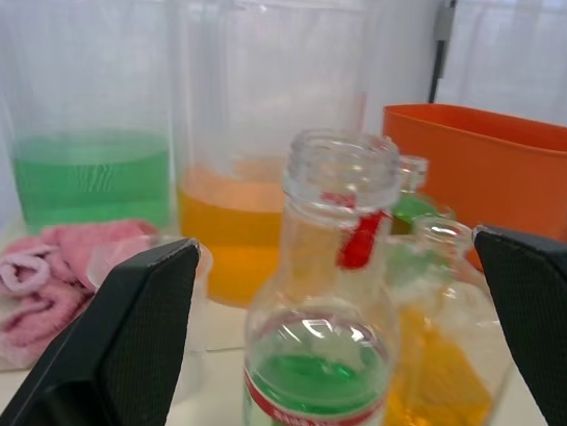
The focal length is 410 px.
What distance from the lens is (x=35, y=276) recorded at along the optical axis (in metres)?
0.312

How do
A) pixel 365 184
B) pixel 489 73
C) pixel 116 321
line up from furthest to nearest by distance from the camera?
pixel 489 73 → pixel 365 184 → pixel 116 321

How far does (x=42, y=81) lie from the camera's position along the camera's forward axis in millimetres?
365

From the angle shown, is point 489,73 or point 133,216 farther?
point 489,73

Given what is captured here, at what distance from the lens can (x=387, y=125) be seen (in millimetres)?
504

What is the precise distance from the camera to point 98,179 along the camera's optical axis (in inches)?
16.34

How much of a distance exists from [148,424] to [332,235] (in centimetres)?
8.3

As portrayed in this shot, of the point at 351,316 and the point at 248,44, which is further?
the point at 248,44

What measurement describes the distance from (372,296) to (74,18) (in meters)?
0.355

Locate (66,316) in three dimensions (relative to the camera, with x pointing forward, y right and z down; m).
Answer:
(0.298, -0.155, 0.073)

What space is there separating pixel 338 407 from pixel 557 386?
94 millimetres

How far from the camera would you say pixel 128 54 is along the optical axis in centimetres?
38.8

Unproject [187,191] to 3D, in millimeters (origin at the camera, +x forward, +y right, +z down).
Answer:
(350, -81, -18)

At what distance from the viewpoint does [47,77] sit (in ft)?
1.196

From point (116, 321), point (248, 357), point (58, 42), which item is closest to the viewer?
point (116, 321)

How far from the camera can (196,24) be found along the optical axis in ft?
0.888

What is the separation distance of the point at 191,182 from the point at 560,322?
11.91 inches

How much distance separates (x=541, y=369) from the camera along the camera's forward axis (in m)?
0.074

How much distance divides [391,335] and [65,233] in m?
0.312

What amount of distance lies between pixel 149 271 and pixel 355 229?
0.252ft

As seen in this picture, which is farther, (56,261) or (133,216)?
(133,216)

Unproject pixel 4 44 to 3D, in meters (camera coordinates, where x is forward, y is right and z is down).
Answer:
(0.340, -0.228, -0.138)

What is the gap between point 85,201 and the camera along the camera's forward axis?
1.380ft
